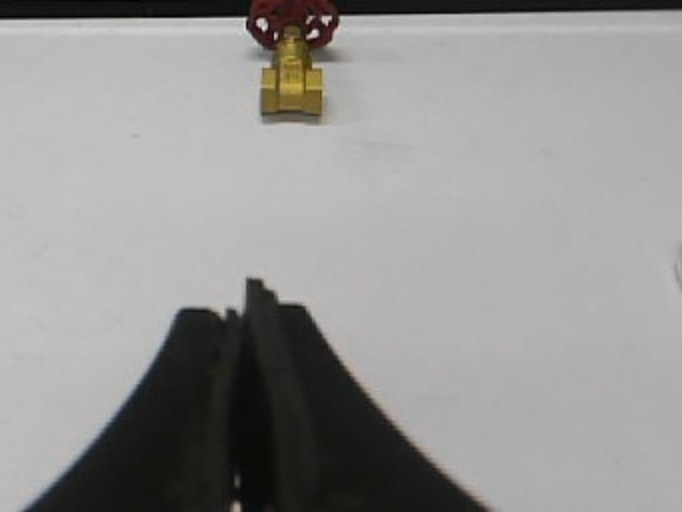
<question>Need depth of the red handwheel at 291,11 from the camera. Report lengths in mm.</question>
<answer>545 millimetres</answer>
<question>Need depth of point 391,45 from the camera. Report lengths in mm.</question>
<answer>586 millimetres</answer>
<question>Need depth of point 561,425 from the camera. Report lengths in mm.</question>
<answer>403 millimetres</answer>
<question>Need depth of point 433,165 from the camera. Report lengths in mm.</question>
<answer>511 millimetres</answer>
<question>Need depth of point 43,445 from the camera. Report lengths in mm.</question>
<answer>382 millimetres</answer>
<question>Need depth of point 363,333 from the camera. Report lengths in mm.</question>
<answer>430 millimetres</answer>
